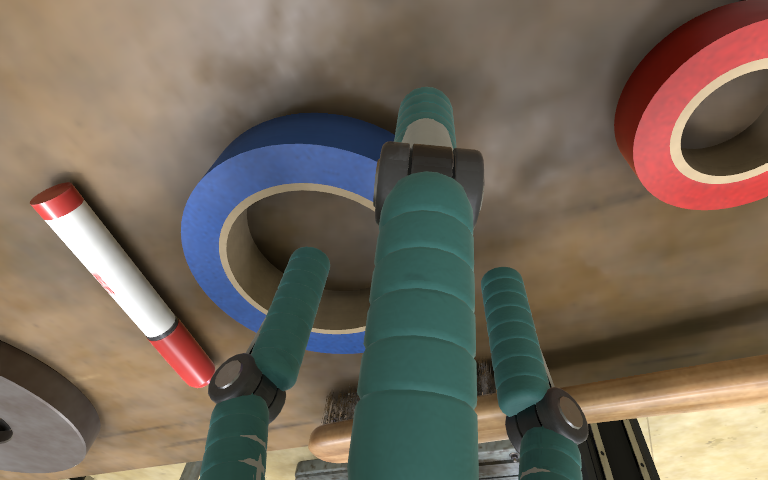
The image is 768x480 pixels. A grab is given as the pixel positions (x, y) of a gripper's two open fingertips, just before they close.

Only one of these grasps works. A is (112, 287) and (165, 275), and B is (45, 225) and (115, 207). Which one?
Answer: A

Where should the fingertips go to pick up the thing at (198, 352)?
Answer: [[121, 319], [208, 304]]

